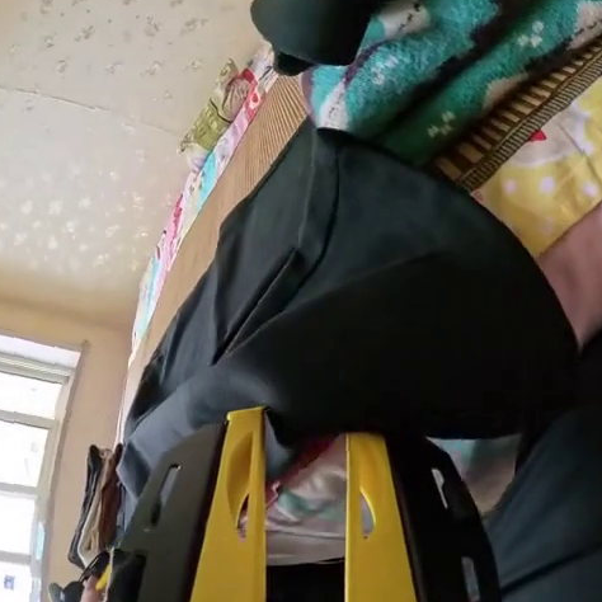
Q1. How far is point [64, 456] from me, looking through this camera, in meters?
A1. I'd estimate 1.458 meters.

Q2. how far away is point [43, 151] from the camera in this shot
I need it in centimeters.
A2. About 138.7 centimeters from the camera.

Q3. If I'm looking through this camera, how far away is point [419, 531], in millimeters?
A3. About 63 millimeters from the camera.

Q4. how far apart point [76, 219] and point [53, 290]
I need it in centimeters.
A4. 56.0 centimeters or so.

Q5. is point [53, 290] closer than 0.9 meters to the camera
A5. nope

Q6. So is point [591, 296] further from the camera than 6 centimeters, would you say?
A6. yep

